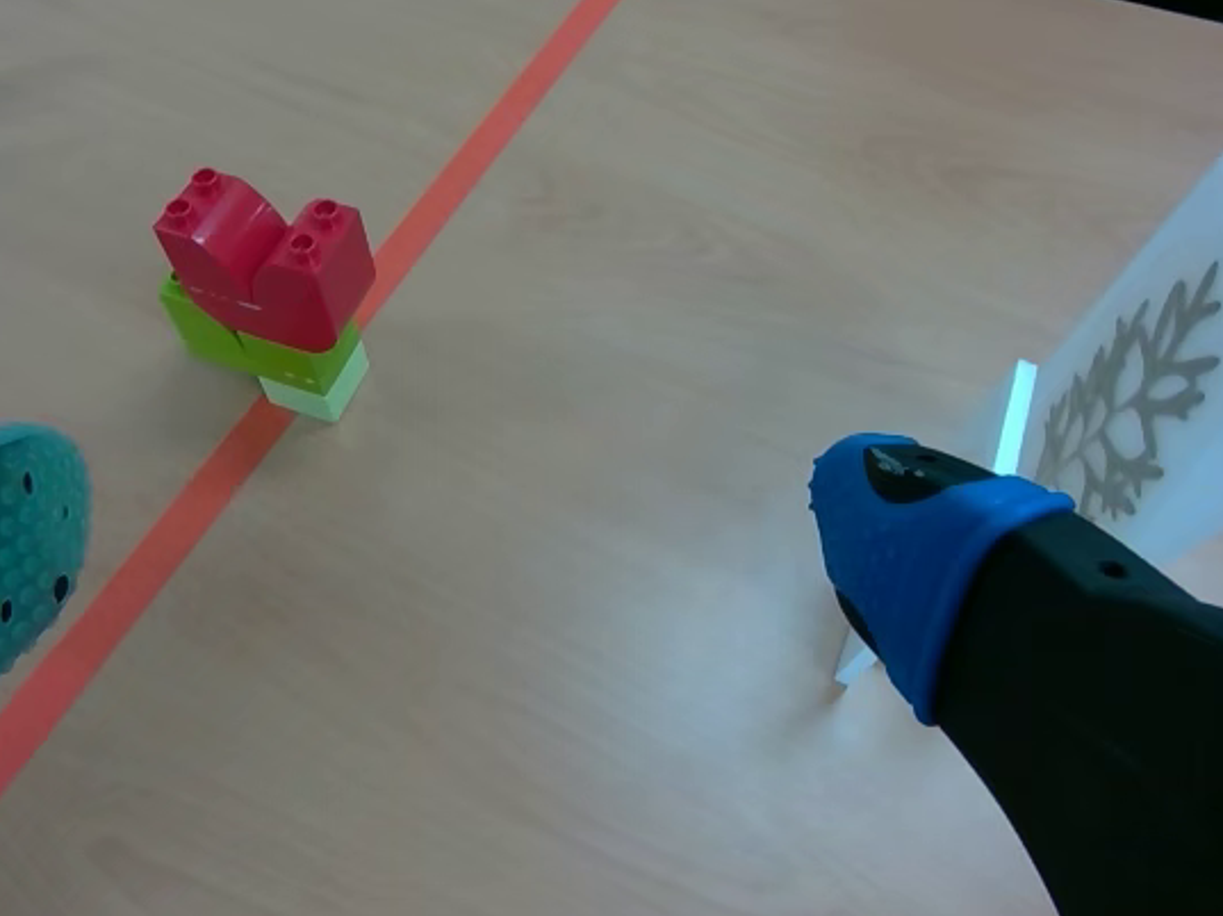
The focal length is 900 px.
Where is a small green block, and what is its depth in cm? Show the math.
Position in the image: (210, 340)
Opposite edges: (160, 293), (243, 370)
Size in the image = sqrt((243 - 160)^2 + (370 - 293)^2) = 113 px
True size ≈ 4.5 cm
Depth = focal length * true size / size in the image = 900 * 4.5 / 113 = 35.8 cm
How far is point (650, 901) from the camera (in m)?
0.282
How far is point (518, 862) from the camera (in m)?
0.288
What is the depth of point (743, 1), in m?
0.520
